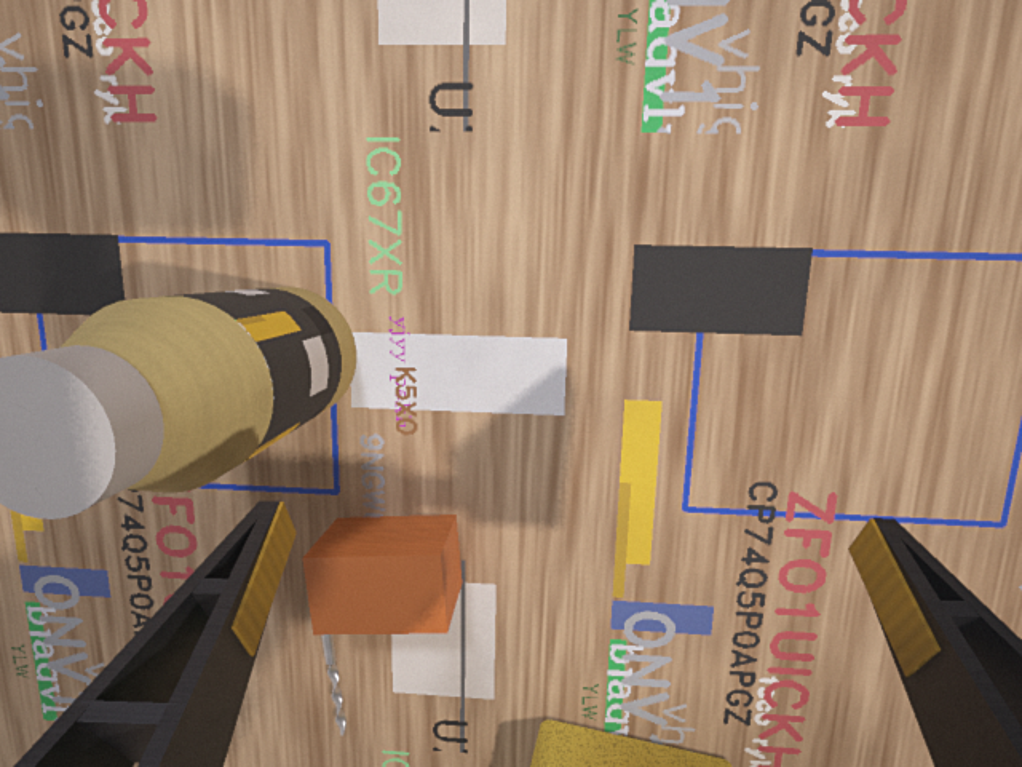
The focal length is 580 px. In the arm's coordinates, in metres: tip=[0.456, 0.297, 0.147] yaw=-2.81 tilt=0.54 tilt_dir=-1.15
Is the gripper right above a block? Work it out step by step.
Block: pixel (385, 576)
Spot straight below the gripper: (563, 396)
Gap right in the picture ≈ -0.055 m
Gap up in the picture ≈ -0.054 m
Picture right, in the arm's axes = (cos(yaw), sin(yaw)) = (cos(-2.81), sin(-2.81)) = (-0.946, -0.326)
Picture up, in the arm's axes = (-sin(yaw), cos(yaw)) = (0.326, -0.946)
Move = gap right * picture right + gap up * picture up = -0.055 * (-0.946, -0.326) + (-0.054) * (0.326, -0.946) = (0.034, 0.069) m
New position = tip + move = (0.456, 0.297) + (0.034, 0.069) = (0.490, 0.366) m
Distance to move = sqrt(0.034^2 + 0.069^2) = 0.077 m
Lined up (within 0.02 m)? 0.077 >= 0.02, so no
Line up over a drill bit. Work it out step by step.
Drill bit: pixel (334, 679)
Spot straight below the gripper: (563, 396)
Gap right in the picture ≈ -0.083 m
Gap up in the picture ≈ -0.115 m
Picture right, in the arm's axes = (cos(yaw), sin(yaw)) = (cos(-2.81), sin(-2.81)) = (-0.946, -0.326)
Picture up, in the arm's axes = (-sin(yaw), cos(yaw)) = (0.326, -0.946)
Move = gap right * picture right + gap up * picture up = -0.083 * (-0.946, -0.326) + (-0.115) * (0.326, -0.946) = (0.041, 0.136) m
New position = tip + move = (0.456, 0.297) + (0.041, 0.136) = (0.497, 0.433) m
Distance to move = sqrt(0.041^2 + 0.136^2) = 0.142 m
Lined up already (within 0.02 m)? 0.142 >= 0.02, so no
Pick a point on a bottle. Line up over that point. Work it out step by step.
Bottle: pixel (166, 395)
Spot straight below the gripper: (563, 396)
Gap right in the picture ≈ -0.081 m
Gap up in the picture ≈ 0.017 m
Picture right, in the arm's axes = (cos(yaw), sin(yaw)) = (cos(-2.81), sin(-2.81)) = (-0.946, -0.326)
Picture up, in the arm's axes = (-sin(yaw), cos(yaw)) = (0.326, -0.946)
Move = gap right * picture right + gap up * picture up = -0.081 * (-0.946, -0.326) + 0.017 * (0.326, -0.946) = (0.082, 0.010) m
New position = tip + move = (0.456, 0.297) + (0.082, 0.010) = (0.538, 0.307) m
Distance to move = sqrt(0.082^2 + 0.010^2) = 0.083 m
Lined up already (within 0.02 m)? 0.083 >= 0.02, so no
